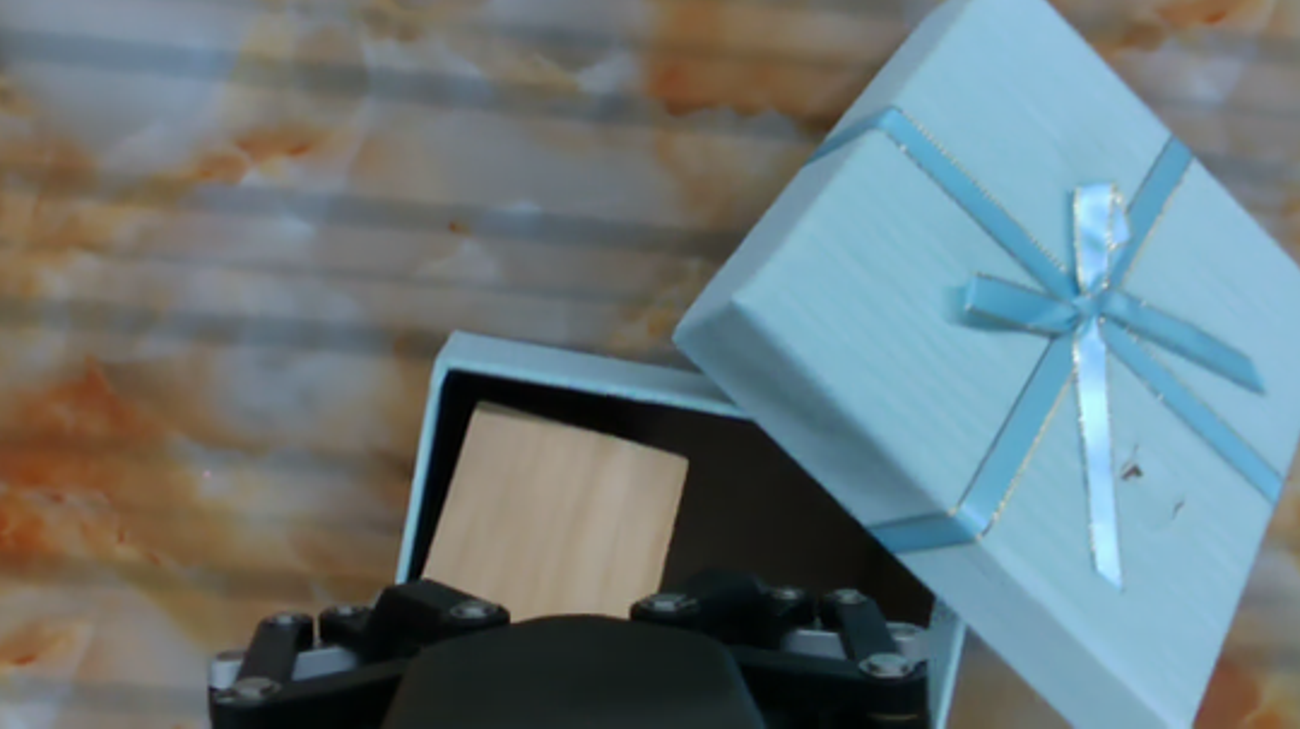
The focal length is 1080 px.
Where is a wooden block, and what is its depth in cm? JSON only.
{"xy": [554, 532], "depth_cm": 27.9}
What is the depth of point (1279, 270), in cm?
31.9
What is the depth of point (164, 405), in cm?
33.4
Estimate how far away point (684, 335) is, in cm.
26.4
